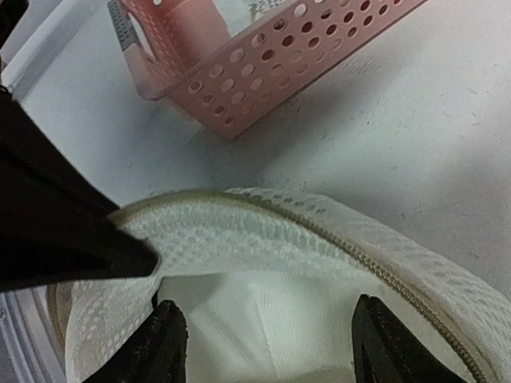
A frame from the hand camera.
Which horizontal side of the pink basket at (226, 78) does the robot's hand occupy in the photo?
right
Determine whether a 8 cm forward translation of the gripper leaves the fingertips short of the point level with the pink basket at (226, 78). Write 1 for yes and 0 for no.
1
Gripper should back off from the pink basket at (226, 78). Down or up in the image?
down
